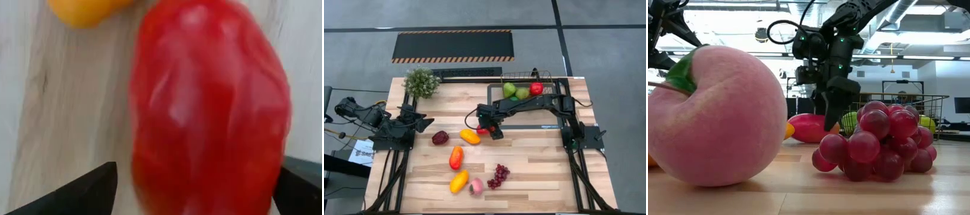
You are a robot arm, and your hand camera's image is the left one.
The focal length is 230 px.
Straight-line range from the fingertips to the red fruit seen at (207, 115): 34 millimeters.
